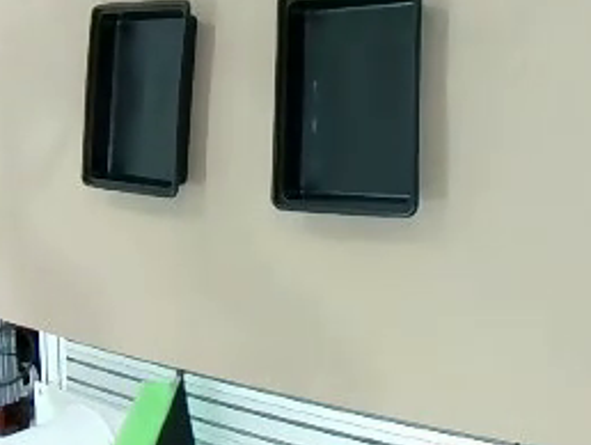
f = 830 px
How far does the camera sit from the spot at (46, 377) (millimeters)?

1194

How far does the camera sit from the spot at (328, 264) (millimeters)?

724

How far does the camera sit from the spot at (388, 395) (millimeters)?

698

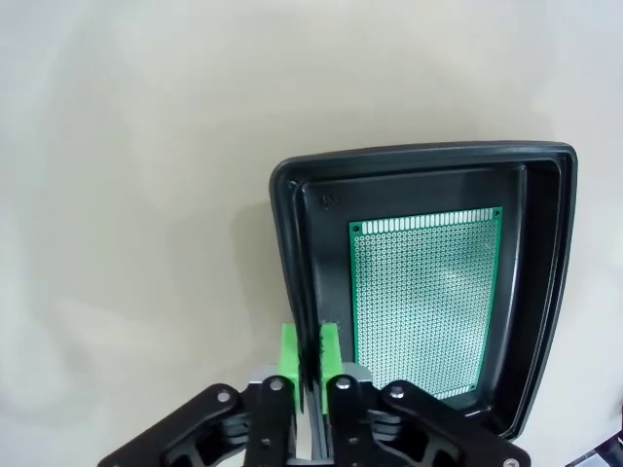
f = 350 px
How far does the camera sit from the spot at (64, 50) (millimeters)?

115

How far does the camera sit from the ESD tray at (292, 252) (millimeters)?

119

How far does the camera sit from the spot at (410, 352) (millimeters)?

179

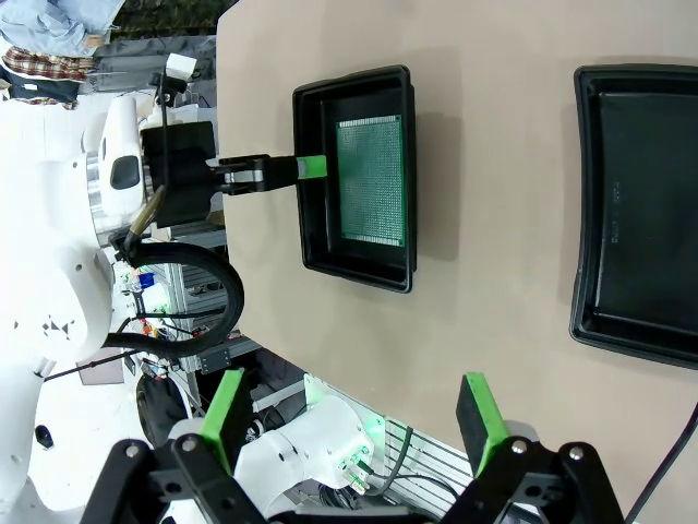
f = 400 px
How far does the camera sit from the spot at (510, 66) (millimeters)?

262

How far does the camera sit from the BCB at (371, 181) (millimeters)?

359

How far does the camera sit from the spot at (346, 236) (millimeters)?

406

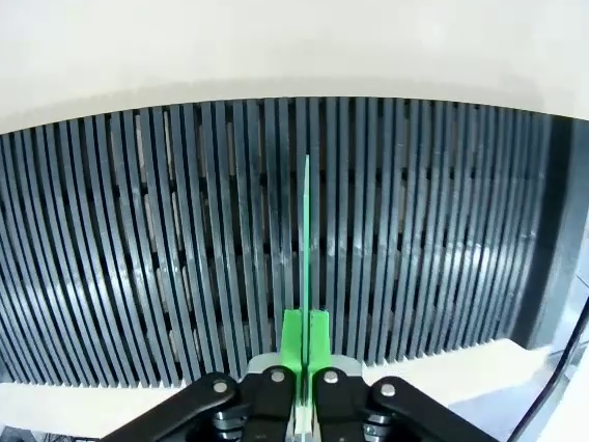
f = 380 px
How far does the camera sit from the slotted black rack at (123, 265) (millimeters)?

195

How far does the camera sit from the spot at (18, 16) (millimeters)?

156

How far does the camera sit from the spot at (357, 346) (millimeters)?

232

